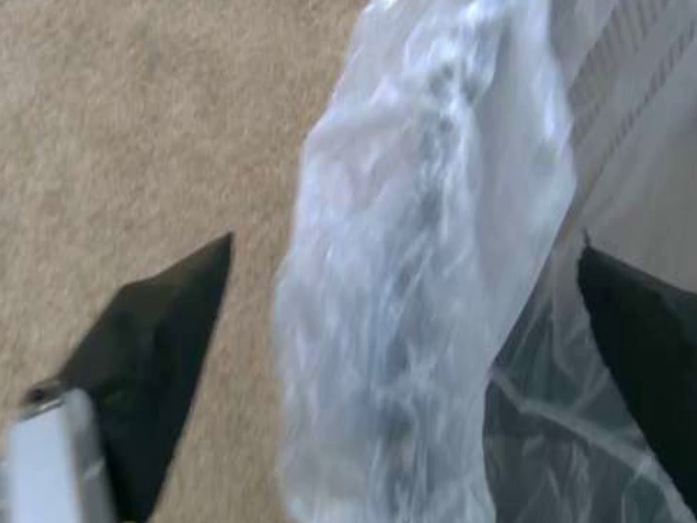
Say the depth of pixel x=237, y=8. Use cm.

Approximately 40.2 centimeters

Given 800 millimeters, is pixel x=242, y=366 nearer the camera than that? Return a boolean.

True

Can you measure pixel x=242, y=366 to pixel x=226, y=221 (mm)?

Approximately 83 millimeters

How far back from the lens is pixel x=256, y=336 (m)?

Approximately 0.332 meters

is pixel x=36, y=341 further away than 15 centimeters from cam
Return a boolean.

True

